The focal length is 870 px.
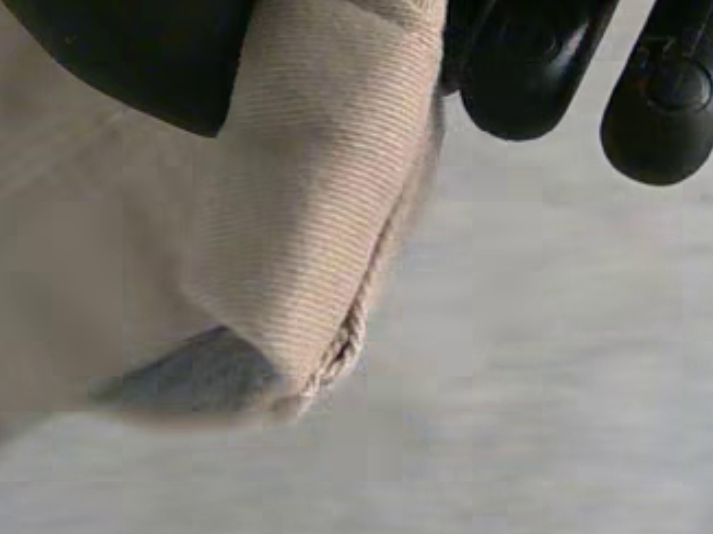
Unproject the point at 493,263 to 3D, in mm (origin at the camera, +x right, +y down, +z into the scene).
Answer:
(101, -3, 637)

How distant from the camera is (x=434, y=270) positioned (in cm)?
62.6

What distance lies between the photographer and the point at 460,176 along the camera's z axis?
2.116 ft

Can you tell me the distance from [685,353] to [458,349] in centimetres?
18.2

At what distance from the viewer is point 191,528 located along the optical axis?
1.850 ft

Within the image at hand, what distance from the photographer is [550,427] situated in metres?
0.62

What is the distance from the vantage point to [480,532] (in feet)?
1.97

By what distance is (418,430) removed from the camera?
603 mm

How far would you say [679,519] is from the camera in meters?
0.63

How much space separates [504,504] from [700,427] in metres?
0.17

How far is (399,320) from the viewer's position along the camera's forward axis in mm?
613

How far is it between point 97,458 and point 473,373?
0.25 m

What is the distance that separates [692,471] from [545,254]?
18.9 centimetres

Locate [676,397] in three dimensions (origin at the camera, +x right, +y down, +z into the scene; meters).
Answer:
(0.239, 0.096, 0.648)

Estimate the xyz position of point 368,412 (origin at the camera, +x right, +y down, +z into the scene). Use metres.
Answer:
(0.009, 0.096, 0.598)

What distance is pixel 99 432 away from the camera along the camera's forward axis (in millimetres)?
563
